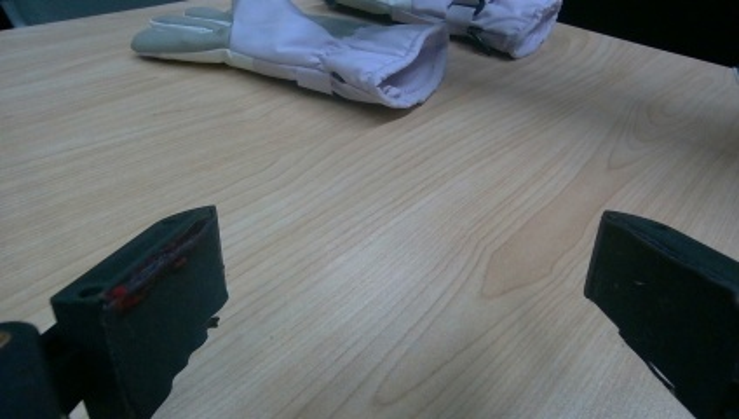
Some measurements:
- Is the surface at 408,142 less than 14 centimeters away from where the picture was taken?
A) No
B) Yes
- A
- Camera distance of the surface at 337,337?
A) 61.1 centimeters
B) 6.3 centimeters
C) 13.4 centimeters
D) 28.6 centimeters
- C
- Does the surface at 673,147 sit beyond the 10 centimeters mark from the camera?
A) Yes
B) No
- A
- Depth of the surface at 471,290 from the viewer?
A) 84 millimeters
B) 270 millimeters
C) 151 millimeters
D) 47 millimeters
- C
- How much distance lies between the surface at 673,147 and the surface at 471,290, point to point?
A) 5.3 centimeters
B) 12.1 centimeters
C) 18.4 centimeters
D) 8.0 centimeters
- C
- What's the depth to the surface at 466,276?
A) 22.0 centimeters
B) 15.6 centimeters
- B
